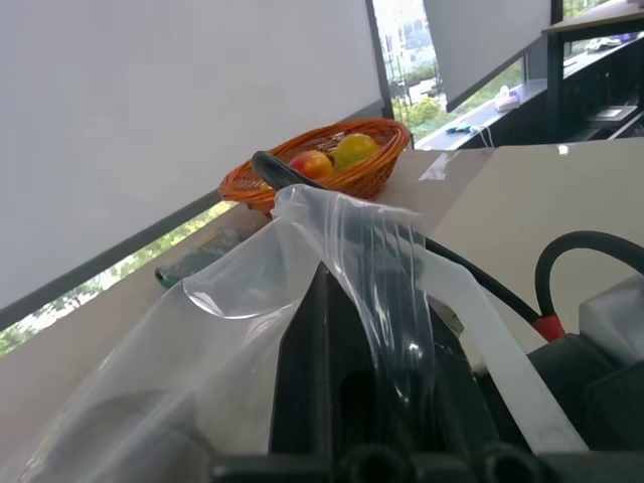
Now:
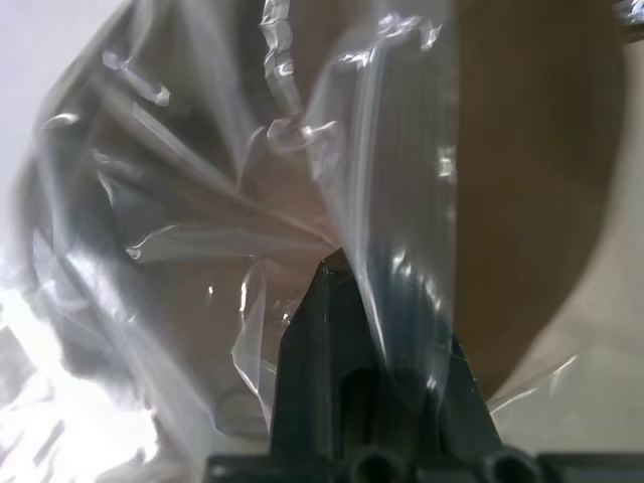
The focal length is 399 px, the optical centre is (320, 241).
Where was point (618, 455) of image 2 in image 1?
on the gripper
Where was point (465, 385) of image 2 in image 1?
on the gripper
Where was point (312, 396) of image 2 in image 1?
on the gripper
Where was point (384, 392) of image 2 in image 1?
on the gripper
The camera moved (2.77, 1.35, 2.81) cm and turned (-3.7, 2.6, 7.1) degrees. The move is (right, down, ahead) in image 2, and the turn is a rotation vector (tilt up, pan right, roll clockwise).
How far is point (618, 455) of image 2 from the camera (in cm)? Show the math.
Match in image 1: it moves with the camera, so can't triangulate
Depth by eye ~ 4.2 cm
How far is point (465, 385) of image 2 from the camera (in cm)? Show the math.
Match in image 1: it moves with the camera, so can't triangulate
Depth by eye ~ 6.1 cm
